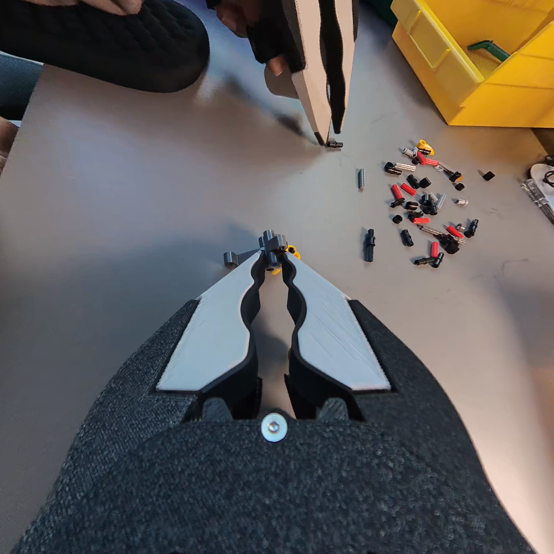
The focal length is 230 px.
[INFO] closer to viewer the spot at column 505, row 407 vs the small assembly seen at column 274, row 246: The small assembly seen at column 274, row 246.
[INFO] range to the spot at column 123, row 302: 0.14 m.
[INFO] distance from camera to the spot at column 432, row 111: 0.30 m.
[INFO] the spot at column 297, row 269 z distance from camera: 0.12 m.
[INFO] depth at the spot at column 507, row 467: 0.15 m.
